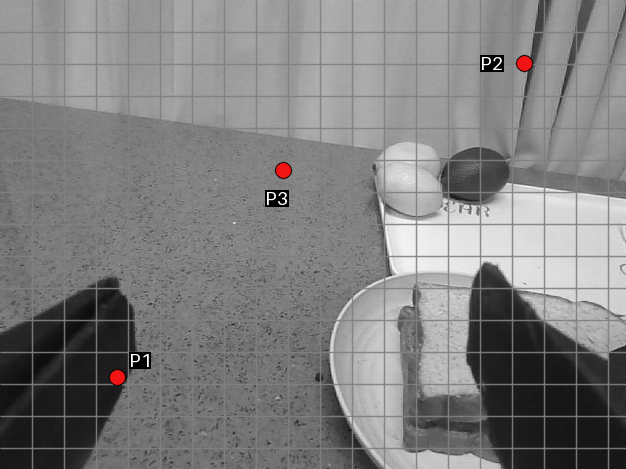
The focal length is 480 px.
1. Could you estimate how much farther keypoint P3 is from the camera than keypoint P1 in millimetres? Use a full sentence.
The extra depth of keypoint P3 over keypoint P1 is 539 millimeters.
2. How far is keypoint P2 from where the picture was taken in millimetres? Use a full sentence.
In camera coordinates, keypoint P2 has a depth of 657 millimeters.
